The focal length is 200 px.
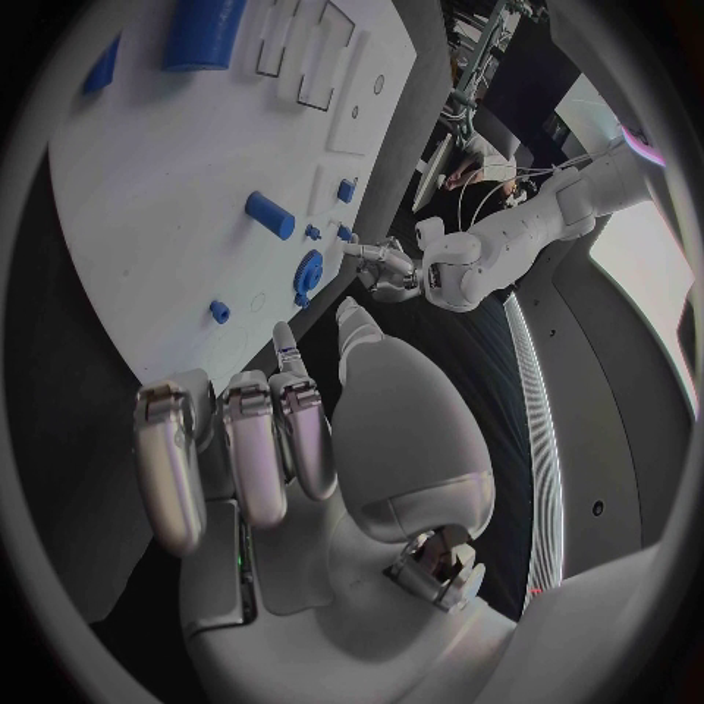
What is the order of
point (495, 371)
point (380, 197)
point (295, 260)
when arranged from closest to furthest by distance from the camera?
point (295, 260)
point (380, 197)
point (495, 371)

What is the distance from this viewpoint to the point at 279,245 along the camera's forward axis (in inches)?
7.64

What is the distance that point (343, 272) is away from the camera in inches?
19.50

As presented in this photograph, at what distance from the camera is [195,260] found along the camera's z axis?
10.4 cm

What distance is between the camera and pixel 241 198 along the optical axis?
113mm

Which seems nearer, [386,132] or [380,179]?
[386,132]

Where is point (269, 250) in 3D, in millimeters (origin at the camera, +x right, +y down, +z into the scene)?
(-78, -82, 180)

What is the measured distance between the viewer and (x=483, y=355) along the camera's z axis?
57.15 inches

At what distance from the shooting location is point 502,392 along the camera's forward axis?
4.316ft

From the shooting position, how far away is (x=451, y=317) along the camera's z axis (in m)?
1.475

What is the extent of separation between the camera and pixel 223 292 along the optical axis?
147 mm

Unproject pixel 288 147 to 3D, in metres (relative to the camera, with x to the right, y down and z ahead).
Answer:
(-0.047, -0.133, 0.124)

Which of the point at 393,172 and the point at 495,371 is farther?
the point at 495,371

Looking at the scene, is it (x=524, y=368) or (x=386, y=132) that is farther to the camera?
(x=524, y=368)

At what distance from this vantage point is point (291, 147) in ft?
0.416

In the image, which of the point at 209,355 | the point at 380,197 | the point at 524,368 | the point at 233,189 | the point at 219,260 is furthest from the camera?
the point at 524,368

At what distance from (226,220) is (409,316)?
49.12 inches

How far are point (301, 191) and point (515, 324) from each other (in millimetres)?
3170

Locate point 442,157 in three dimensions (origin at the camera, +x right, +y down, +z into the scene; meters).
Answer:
(0.787, -1.275, 1.207)

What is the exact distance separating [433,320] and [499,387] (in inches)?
29.64

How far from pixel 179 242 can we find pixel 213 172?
39 mm

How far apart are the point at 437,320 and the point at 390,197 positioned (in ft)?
3.478

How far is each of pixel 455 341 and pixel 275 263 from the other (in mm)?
1462
